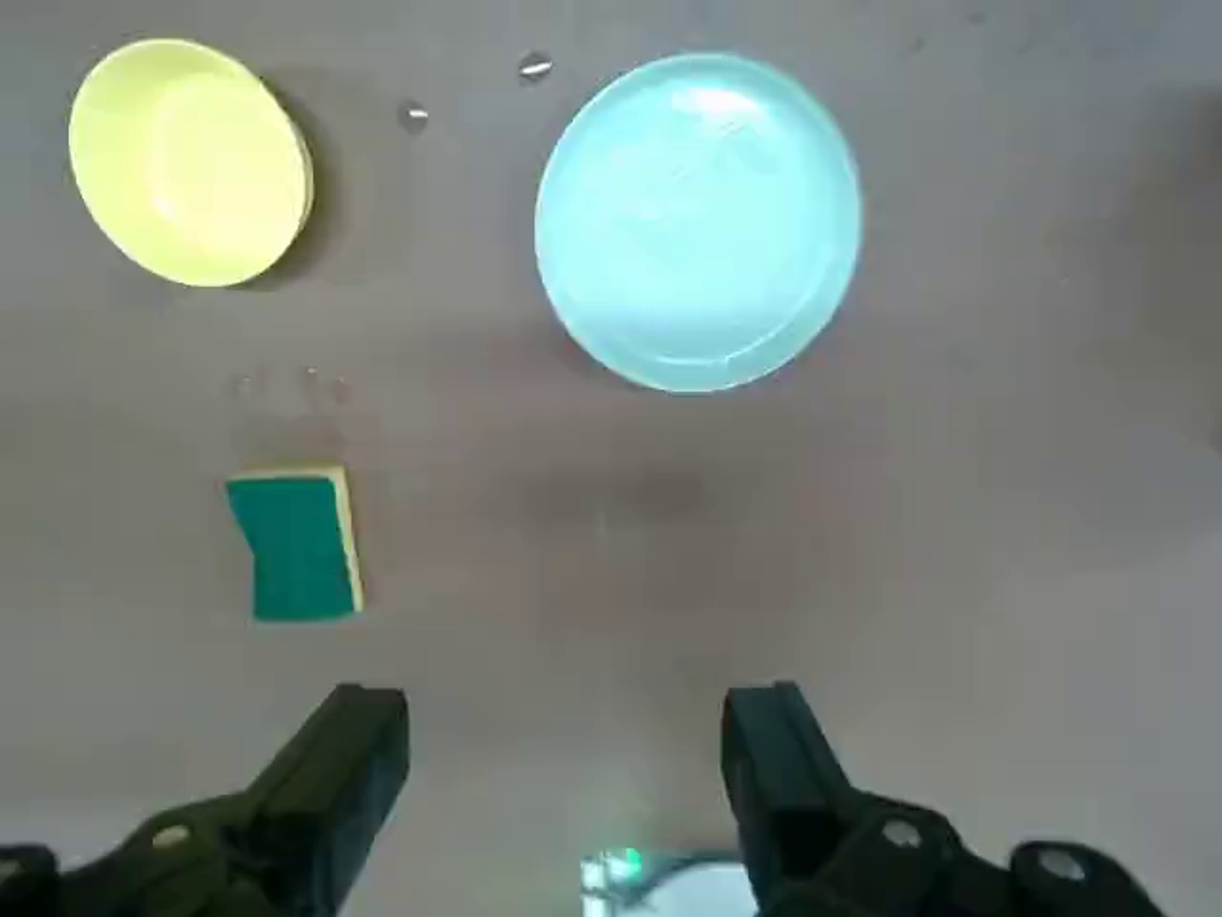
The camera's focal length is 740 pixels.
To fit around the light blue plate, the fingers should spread 184 millimetres.
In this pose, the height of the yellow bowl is 42 millimetres.
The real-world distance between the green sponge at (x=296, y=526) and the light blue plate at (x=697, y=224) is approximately 309 millimetres.
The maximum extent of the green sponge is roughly 101 millimetres.
